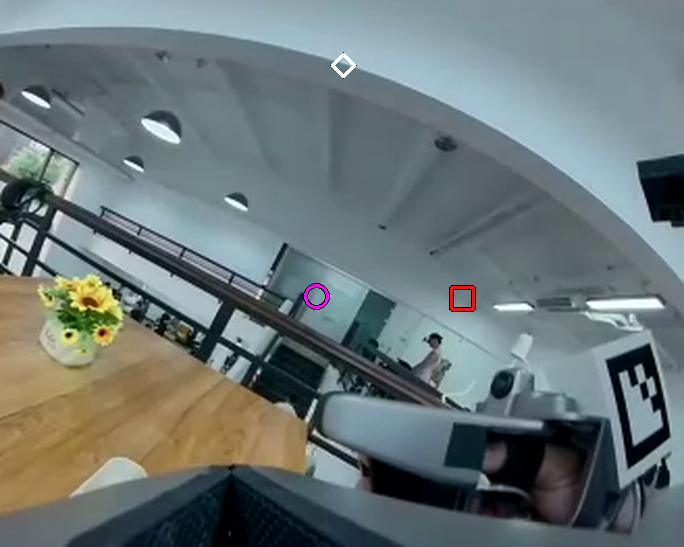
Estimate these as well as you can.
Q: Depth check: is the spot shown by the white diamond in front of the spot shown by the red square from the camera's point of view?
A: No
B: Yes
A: B
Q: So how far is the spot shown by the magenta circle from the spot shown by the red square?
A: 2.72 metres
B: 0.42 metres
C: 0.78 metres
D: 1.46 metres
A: A
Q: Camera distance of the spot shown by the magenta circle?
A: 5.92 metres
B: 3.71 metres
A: A
